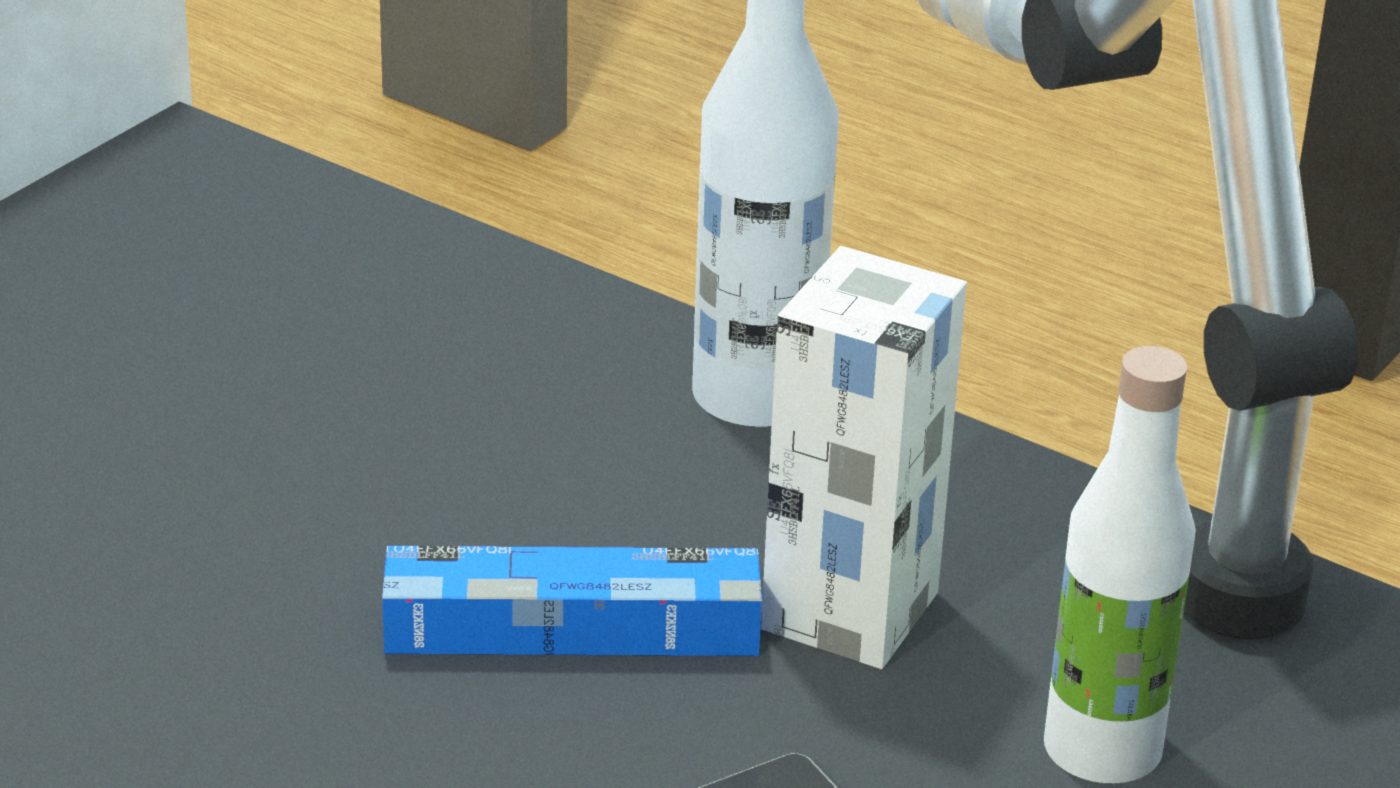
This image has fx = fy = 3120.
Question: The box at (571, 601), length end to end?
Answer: 0.2 meters

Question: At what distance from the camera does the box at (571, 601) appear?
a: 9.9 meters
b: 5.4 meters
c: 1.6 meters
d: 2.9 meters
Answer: c

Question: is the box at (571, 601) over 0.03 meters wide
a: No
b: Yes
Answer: b

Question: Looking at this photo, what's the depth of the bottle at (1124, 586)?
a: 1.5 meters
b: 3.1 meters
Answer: a

